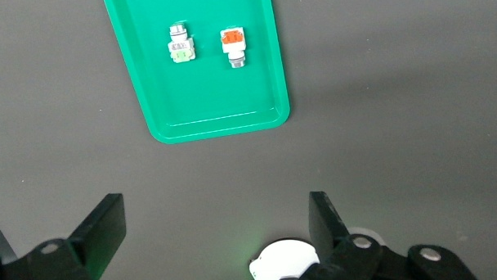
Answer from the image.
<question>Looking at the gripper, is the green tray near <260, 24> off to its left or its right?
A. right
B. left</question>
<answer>A</answer>
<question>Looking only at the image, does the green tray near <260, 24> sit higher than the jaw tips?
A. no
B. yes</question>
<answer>B</answer>
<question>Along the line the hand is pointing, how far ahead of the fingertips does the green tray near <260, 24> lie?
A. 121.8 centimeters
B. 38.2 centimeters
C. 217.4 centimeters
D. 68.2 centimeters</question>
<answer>B</answer>
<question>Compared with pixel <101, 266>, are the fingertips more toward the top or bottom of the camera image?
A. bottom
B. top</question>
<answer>B</answer>
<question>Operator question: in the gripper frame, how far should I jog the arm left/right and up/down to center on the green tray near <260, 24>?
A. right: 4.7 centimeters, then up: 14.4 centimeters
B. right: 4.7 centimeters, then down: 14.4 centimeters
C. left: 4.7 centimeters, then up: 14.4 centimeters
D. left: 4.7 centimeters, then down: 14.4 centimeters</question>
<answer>A</answer>
